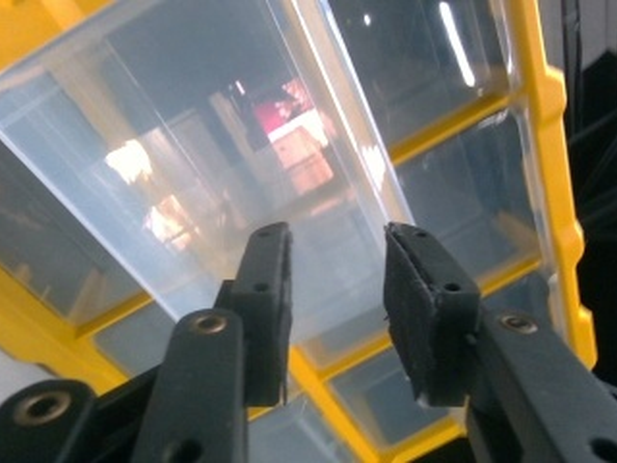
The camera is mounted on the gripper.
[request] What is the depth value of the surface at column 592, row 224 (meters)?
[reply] Approximately 1.953 meters.
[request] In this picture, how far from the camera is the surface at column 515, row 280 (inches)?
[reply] Approximately 11.6 inches.
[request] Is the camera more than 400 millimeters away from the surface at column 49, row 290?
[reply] No.
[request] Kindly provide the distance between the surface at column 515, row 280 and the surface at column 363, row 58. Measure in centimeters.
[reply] Approximately 18.9 centimeters.
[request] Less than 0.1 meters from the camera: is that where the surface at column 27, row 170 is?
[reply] No.
